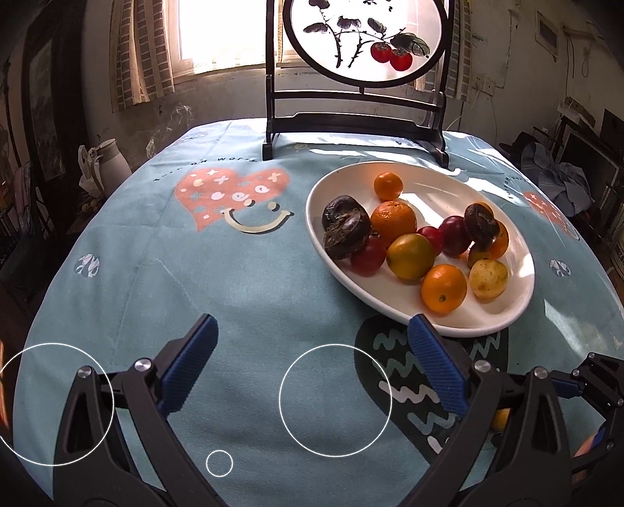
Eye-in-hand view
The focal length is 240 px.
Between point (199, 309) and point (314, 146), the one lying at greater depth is point (314, 146).
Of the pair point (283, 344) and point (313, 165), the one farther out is point (313, 165).
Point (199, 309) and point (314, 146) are 35 centimeters apart.
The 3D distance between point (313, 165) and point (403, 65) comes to 27 centimeters.
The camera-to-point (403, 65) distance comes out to 32 centimeters.
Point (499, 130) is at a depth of 91 centimeters.
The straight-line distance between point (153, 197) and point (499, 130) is 153 centimeters.
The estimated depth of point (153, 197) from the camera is 27 centimeters.
